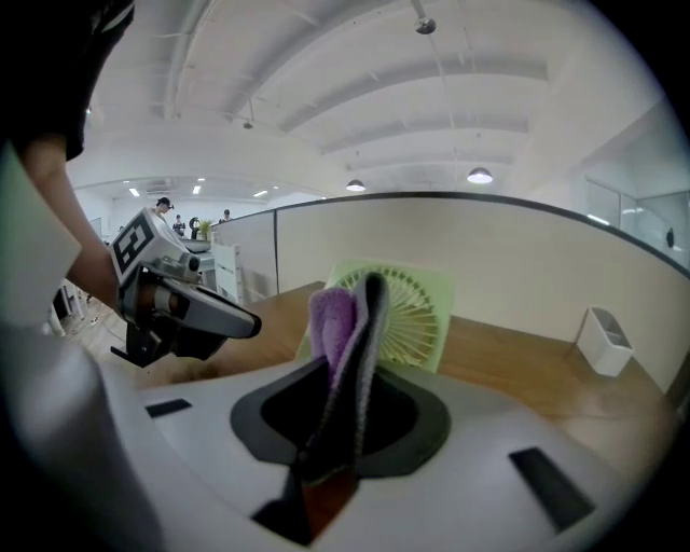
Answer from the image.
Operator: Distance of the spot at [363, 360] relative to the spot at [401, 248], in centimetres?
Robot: 34.0 cm.
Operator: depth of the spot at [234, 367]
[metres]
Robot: 0.180 m.
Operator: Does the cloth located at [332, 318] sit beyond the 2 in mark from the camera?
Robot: Yes.
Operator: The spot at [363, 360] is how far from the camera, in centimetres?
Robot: 7.9 cm.
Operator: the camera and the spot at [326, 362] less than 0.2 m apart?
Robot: Yes.
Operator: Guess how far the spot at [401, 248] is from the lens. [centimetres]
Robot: 37.6 cm.
